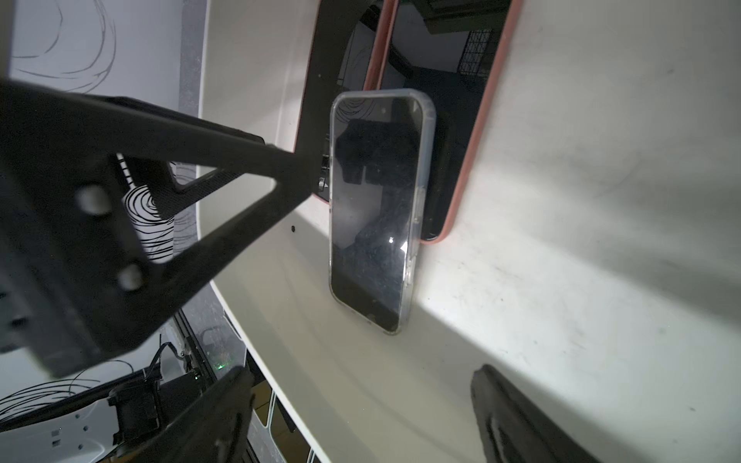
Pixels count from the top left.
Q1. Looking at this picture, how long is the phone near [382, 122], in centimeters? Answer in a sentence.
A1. The length of the phone near [382, 122] is about 15.2 cm.

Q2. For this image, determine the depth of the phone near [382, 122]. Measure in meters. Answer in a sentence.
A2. The distance between the lens and the phone near [382, 122] is 0.159 m.

